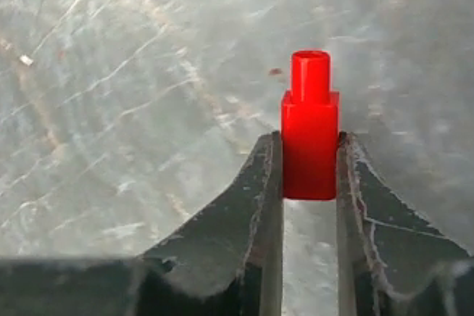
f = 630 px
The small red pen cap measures 1.3 centimeters across.
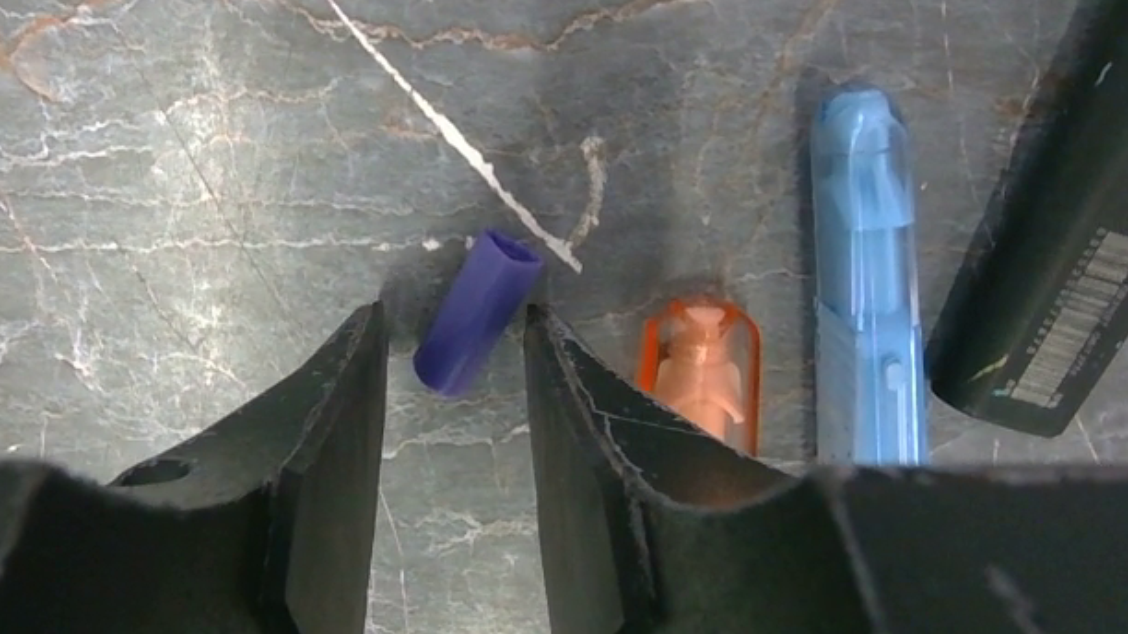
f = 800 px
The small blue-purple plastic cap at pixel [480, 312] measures 1.3 centimeters across.
